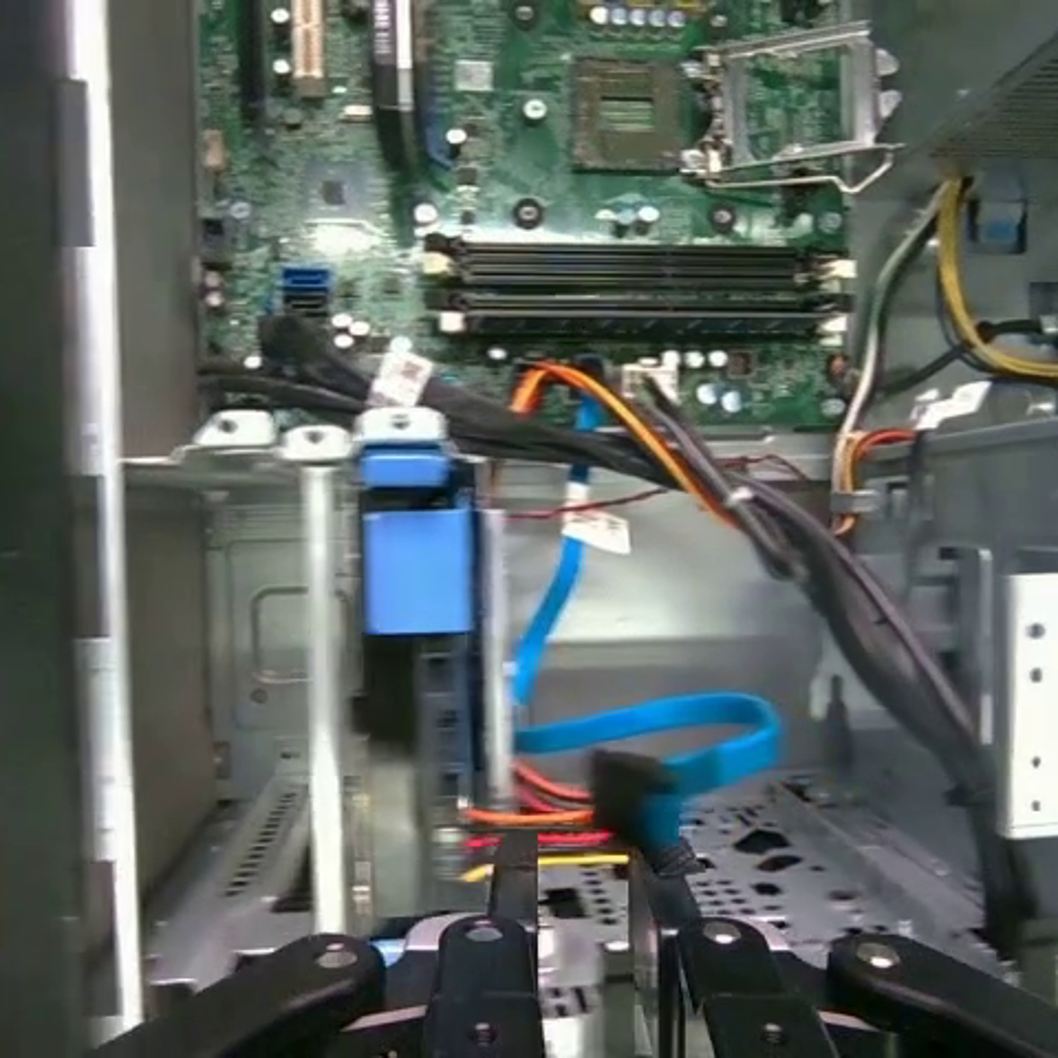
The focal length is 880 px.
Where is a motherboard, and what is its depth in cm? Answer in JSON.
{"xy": [461, 181], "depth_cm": 32.5}
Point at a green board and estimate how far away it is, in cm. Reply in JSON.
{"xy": [300, 188], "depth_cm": 32.0}
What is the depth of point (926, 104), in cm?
29.7
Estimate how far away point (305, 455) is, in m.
0.184
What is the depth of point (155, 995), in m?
0.183
